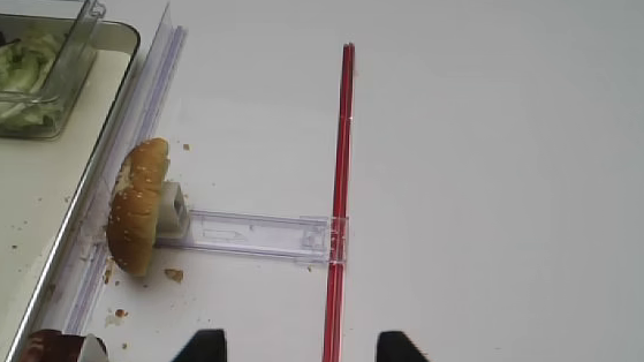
Q1. If this image were displayed normally, would the torn bun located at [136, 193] show up on the left or right half?
(1) left
(2) right
A1. (1)

Q2. If the arm reached for the image centre instead of the torn bun, which way would it need to shift to reach the torn bun, left or right?
(1) right
(2) left
A2. (2)

Q3. Suppose a fan blew on the long cream-white metal-rimmed tray located at [16, 193] from the side that faces the centre of the picture. Which way would it get pushed, right or left?
(1) right
(2) left
A3. (2)

